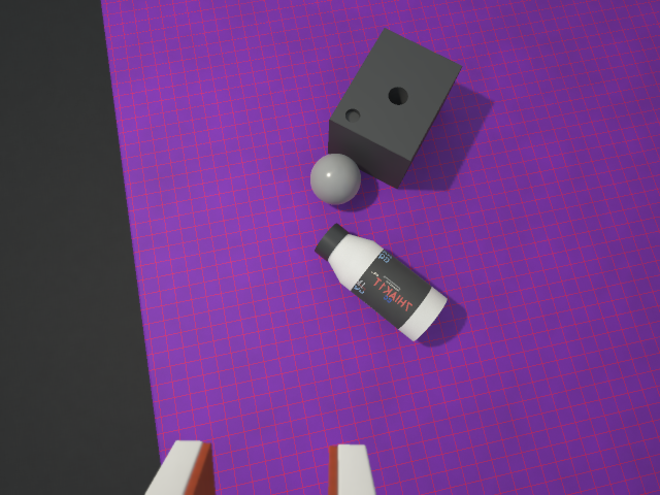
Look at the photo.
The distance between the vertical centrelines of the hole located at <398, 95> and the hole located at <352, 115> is 1.6 inches.
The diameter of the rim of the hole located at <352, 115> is 0.5 inches.
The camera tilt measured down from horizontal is 77 deg.
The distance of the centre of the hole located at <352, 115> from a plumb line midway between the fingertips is 8.0 inches.
